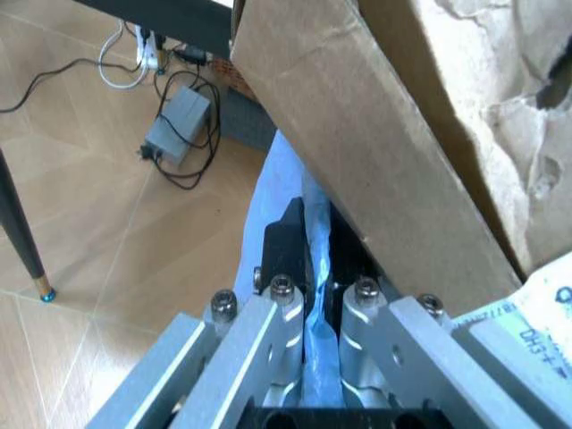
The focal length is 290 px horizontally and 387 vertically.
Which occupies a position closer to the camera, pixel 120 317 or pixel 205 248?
pixel 120 317

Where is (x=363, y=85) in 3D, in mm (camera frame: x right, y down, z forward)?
(25, -31, 91)

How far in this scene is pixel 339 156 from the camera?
4.07 inches

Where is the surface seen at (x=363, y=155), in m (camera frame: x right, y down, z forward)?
(0.028, -0.016, 0.100)

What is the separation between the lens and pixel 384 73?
0.290 ft

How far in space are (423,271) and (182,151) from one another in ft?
3.335

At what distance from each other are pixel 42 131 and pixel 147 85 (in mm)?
369

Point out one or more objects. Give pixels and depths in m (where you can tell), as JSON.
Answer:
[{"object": "cardboard", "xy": [375, 162], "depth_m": 0.100}, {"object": "blue bag", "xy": [277, 188]}]

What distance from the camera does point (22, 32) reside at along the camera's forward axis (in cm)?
111.9

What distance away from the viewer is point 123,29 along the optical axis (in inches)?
48.88

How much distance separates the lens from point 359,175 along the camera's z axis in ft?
0.340

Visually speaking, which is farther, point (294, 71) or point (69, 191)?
point (69, 191)

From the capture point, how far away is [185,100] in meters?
1.099

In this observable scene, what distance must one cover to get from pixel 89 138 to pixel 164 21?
3.197 ft

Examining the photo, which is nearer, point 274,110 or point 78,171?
point 274,110

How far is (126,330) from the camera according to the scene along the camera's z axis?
0.795 meters

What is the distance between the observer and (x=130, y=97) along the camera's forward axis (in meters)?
1.109

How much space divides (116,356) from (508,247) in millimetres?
884
